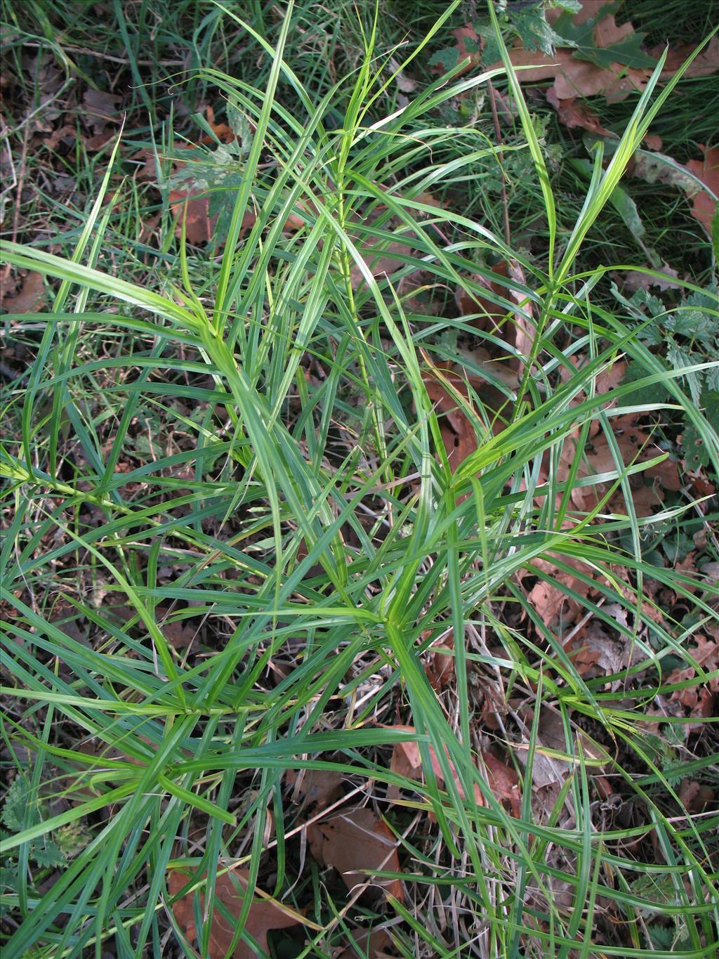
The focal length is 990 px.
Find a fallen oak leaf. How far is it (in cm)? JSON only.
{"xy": [357, 848], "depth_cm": 77.2}
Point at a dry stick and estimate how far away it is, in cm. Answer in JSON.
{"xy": [500, 160], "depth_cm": 89.8}
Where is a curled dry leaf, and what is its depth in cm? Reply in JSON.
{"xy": [492, 764], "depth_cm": 80.0}
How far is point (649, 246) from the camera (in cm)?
100.6
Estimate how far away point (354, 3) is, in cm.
101.5
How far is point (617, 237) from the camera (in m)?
1.005
